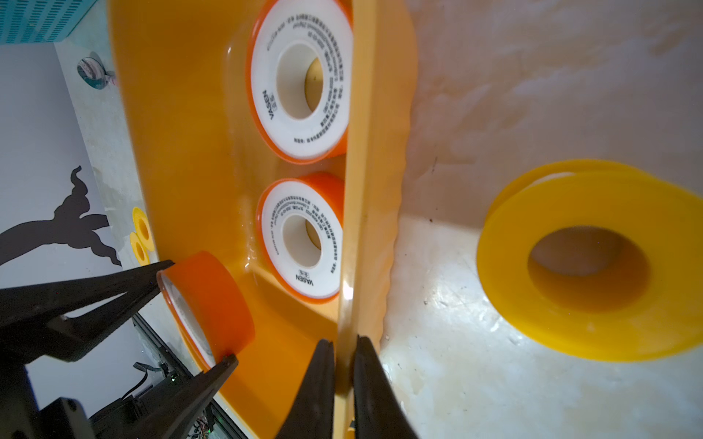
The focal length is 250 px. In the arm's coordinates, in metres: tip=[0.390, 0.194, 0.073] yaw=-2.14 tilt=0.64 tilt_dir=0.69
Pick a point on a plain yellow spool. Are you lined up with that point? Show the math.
Plain yellow spool: pixel (594, 262)
Where the gripper would land, going straight down: (406, 283)
Offset right in the image ≈ 0.071 m
Offset up in the image ≈ 0.034 m
Image right, in the arm's axes = (cos(yaw), sin(yaw)) = (cos(-2.14), sin(-2.14)) = (-0.539, -0.842)
Image up, in the arm's axes = (-sin(yaw), cos(yaw)) = (0.842, -0.539)
Move = offset right × image right + offset up × image up = 0.071 × (-0.539, -0.842) + 0.034 × (0.842, -0.539) = (-0.010, -0.078) m
Goal = tip + move = (0.390, 0.194) + (-0.010, -0.078) = (0.380, 0.116) m
Distance to move = √((-0.010)² + (-0.078)²) = 0.079 m
Lined up (within 0.02 m)? 0.079 ≥ 0.02, so no
